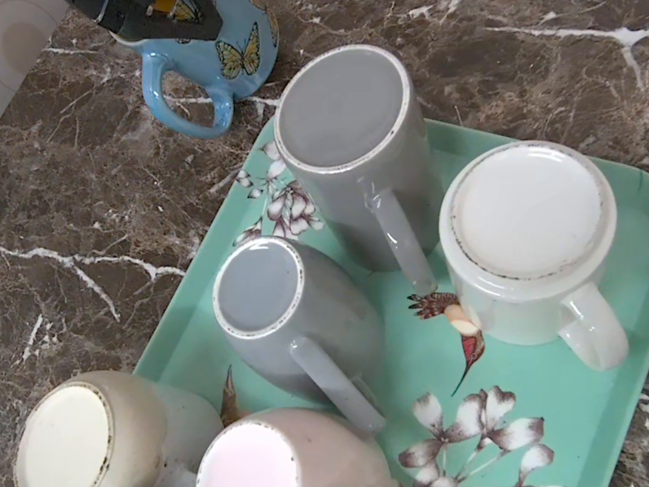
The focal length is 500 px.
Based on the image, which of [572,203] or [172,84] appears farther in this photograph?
[172,84]

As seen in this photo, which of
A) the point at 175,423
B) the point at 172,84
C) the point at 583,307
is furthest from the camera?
the point at 172,84

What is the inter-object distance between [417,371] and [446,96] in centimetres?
20.0

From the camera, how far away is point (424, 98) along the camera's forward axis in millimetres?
395

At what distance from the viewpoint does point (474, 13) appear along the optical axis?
0.410 metres

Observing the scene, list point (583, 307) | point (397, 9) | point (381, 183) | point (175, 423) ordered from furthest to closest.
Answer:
point (397, 9), point (175, 423), point (381, 183), point (583, 307)

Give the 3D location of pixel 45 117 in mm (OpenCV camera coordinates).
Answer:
(-300, -124, 566)

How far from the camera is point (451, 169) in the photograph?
1.172 feet

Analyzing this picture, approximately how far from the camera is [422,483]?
27.9 cm

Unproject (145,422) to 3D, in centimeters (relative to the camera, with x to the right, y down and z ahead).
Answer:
(-9.8, 9.3, 27.0)

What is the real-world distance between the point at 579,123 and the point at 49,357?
1.481ft

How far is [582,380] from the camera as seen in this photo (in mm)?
272

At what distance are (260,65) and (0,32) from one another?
0.411 meters

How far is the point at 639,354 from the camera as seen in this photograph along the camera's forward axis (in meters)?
0.259

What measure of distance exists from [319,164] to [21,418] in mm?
345

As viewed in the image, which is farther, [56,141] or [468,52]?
[56,141]

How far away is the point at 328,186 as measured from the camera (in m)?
0.258

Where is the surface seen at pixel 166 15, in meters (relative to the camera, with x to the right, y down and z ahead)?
(-0.102, -0.136, 0.343)

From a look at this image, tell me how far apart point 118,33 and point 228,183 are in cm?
15.4

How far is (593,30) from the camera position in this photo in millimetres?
365

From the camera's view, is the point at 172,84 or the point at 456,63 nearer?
the point at 456,63

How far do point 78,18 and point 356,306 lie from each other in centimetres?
53.0

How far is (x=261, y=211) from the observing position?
404 mm
